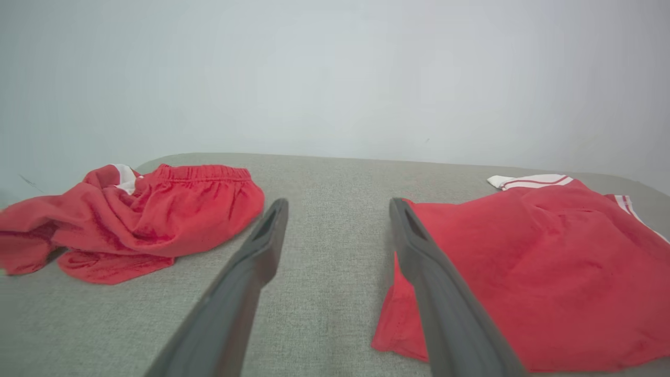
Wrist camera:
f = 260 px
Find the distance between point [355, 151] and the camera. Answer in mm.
636
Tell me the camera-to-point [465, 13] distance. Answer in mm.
503
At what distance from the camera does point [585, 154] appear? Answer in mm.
667
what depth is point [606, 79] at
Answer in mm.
574
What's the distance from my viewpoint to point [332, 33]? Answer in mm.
511
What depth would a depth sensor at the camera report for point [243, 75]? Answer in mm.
539
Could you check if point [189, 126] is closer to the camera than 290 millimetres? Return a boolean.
False
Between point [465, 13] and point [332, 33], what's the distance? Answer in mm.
274
